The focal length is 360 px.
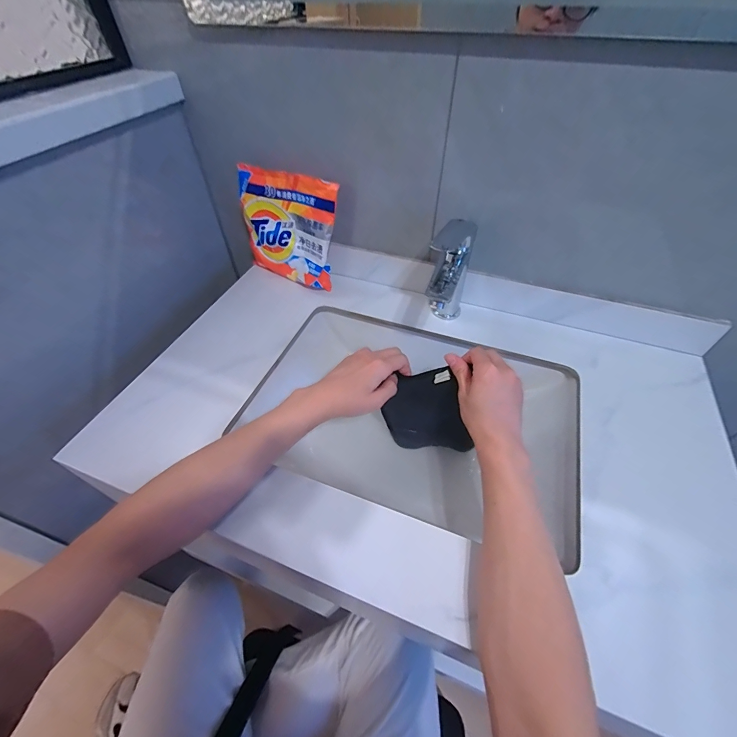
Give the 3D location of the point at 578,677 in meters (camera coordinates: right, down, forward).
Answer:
(0.154, 0.226, 0.261)

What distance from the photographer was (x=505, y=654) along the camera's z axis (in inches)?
11.22

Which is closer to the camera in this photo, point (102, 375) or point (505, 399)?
point (505, 399)

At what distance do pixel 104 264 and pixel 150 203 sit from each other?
0.129m

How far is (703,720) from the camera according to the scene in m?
0.300

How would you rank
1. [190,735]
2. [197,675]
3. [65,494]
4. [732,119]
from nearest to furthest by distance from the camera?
[732,119], [190,735], [197,675], [65,494]

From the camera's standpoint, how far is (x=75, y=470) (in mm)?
442

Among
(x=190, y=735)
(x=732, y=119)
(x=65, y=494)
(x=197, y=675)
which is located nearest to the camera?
(x=732, y=119)

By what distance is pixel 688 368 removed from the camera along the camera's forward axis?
0.537m

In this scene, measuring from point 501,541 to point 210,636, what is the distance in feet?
1.645

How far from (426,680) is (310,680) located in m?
0.172

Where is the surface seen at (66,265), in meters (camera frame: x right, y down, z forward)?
(-0.426, -0.145, 0.503)

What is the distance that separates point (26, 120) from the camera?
40.6 cm

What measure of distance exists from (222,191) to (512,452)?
68.5 cm

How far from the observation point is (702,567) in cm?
35.4

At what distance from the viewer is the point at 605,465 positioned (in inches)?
17.28

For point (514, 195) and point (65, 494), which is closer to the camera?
point (514, 195)

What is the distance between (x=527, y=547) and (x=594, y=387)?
295 millimetres

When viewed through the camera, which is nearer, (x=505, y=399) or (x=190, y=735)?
(x=505, y=399)

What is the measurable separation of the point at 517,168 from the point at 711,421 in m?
0.415

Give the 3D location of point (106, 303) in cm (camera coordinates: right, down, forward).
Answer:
(-41.7, -10.3, 56.8)

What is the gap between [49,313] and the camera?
50.5 centimetres

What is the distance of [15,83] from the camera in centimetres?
44.7
